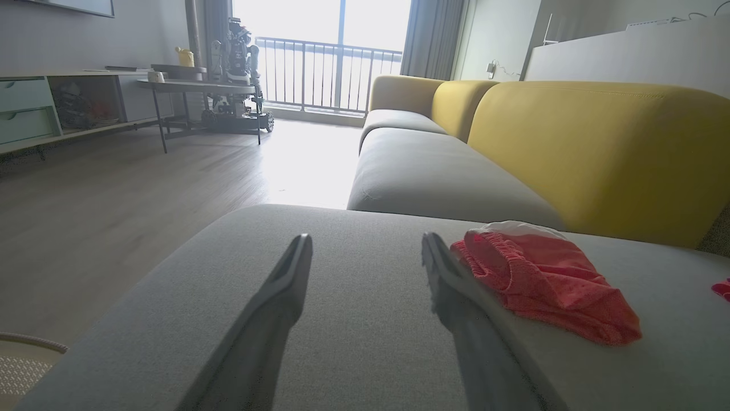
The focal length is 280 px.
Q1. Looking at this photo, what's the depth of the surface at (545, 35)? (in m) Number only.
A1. 1.435

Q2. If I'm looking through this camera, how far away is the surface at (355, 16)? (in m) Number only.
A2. 3.033

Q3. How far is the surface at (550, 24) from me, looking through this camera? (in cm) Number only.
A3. 142.3

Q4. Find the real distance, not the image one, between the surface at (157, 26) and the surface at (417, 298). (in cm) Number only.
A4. 304.2

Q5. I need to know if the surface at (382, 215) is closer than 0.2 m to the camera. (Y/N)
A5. N

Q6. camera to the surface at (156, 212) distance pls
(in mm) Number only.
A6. 1126

